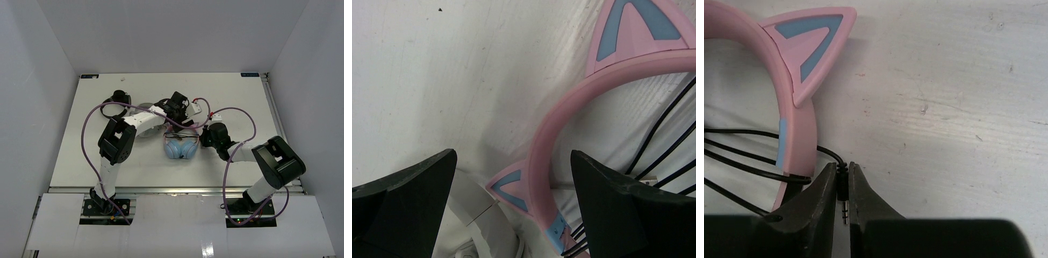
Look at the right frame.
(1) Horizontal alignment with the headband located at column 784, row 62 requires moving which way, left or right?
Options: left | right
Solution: left
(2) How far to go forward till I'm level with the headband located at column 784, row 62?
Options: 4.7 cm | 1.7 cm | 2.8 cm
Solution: 2.8 cm
